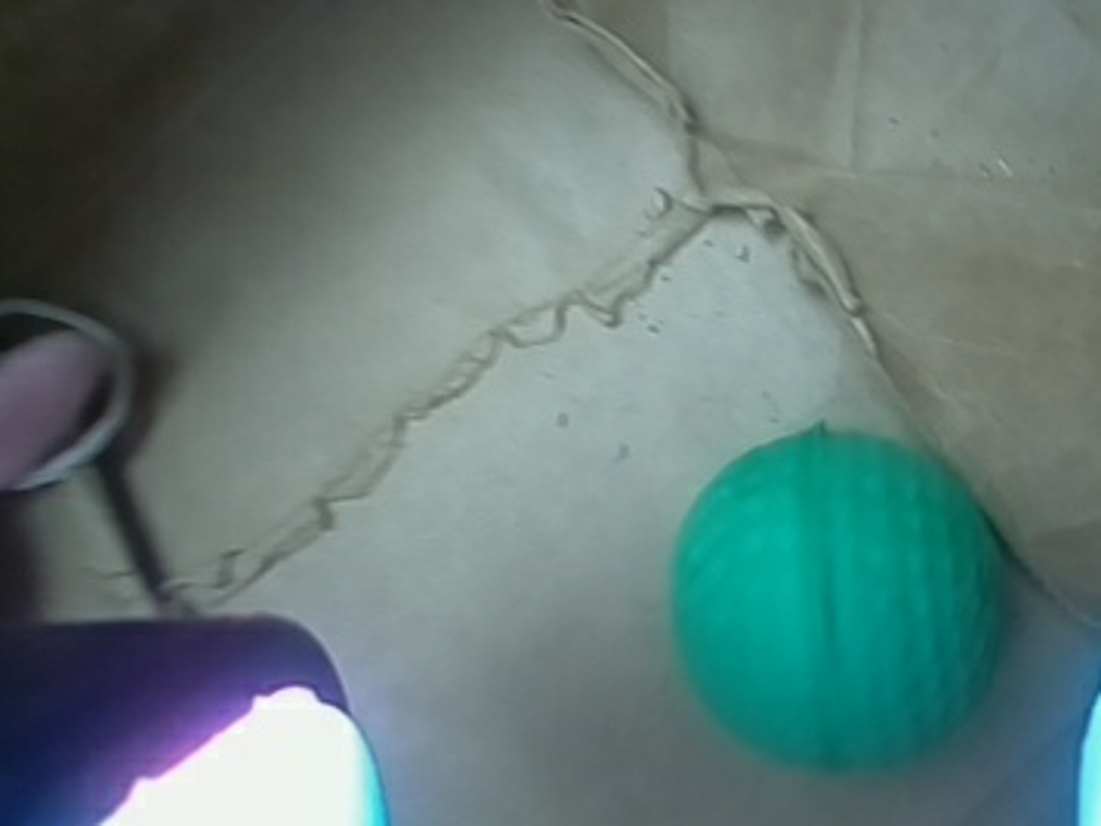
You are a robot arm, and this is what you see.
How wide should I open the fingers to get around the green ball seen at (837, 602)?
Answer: Side to side, the width of the green ball seen at (837, 602) is about 1.7 in.
